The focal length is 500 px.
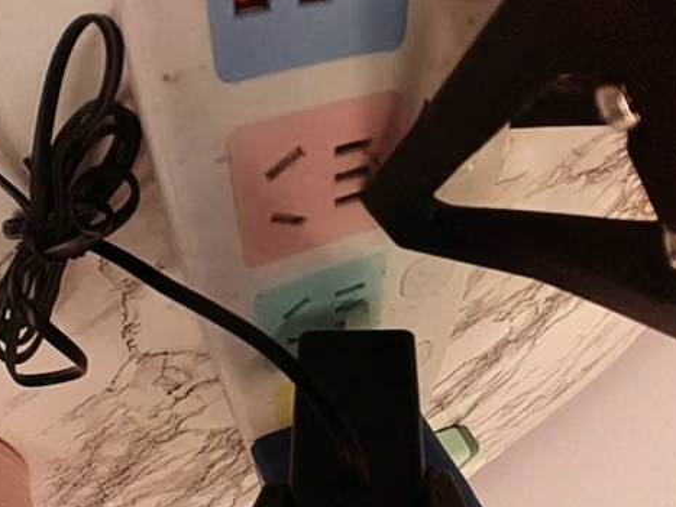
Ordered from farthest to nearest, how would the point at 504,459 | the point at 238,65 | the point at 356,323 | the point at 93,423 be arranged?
1. the point at 504,459
2. the point at 93,423
3. the point at 356,323
4. the point at 238,65

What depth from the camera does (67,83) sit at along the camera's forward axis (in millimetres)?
86

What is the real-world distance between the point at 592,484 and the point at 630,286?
0.557m

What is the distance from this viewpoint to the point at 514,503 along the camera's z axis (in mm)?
519

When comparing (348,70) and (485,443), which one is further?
(485,443)

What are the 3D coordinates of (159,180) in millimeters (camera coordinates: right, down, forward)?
(-32, -13, 85)

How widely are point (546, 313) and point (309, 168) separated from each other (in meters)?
0.240

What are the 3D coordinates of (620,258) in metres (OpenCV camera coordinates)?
(0.043, 0.001, 0.068)

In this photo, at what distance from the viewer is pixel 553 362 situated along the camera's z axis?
0.369 metres

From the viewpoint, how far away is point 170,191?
0.086m

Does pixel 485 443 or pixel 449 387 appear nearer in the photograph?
pixel 449 387

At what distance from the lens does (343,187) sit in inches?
3.87

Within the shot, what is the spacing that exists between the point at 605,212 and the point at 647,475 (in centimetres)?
41.7

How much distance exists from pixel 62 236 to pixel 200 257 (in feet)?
0.101

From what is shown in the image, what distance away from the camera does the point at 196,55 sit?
0.070 metres

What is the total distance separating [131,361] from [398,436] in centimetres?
9.8

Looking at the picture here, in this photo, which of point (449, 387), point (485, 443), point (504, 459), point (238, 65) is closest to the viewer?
point (238, 65)

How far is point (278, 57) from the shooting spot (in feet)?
0.245

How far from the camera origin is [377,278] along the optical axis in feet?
0.403

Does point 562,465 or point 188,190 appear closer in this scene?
point 188,190

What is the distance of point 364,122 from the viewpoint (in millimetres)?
89

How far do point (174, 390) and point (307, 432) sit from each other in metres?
0.096

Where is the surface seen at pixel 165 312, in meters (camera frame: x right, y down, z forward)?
(-0.051, 0.017, 0.142)
